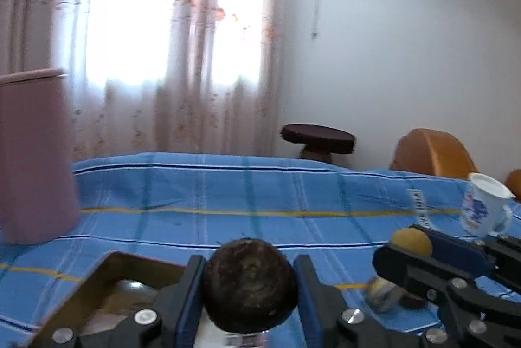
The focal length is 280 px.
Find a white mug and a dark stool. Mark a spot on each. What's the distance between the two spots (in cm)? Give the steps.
White mug: at (485, 212), depth: about 37.9 cm
Dark stool: at (321, 141), depth: about 206.7 cm
Difference in the image plane: about 43.1 cm
Depth difference = 206.7 - 37.9 = 168.8 cm
Distance = sqrt(difference in the image plane^2 + depth difference^2) = sqrt(43.1^2 + 168.8^2) = 174.2 cm
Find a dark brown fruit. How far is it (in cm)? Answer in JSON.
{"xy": [248, 287], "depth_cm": 10.2}
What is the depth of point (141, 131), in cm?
122.6
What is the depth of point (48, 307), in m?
0.20
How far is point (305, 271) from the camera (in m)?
0.11
